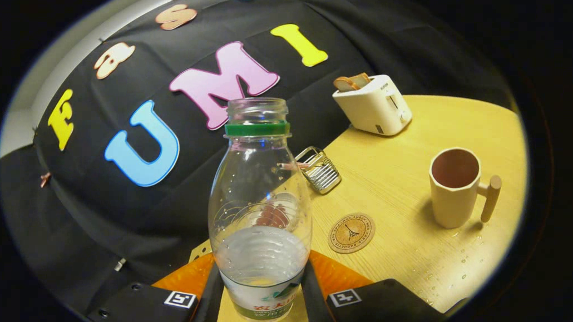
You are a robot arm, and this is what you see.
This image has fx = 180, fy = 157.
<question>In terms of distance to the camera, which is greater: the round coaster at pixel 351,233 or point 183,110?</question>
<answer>The more distant is point 183,110.</answer>
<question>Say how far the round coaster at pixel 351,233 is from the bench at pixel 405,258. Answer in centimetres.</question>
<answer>12.5 cm</answer>
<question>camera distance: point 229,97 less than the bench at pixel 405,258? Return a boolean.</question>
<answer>False</answer>
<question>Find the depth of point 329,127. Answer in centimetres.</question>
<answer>About 74.8 cm from the camera.</answer>
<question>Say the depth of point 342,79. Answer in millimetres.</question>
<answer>471 mm.</answer>
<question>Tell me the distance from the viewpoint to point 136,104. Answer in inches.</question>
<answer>Looks like 19.7 in.</answer>
